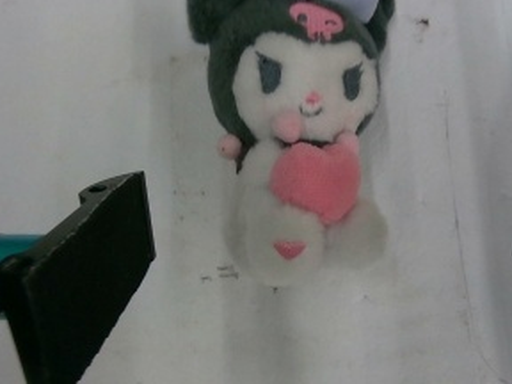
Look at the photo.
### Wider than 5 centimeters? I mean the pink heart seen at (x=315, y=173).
No

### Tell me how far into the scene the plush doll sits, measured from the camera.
12.2 centimeters

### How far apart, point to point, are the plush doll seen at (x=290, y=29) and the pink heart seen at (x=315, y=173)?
4.7 centimeters

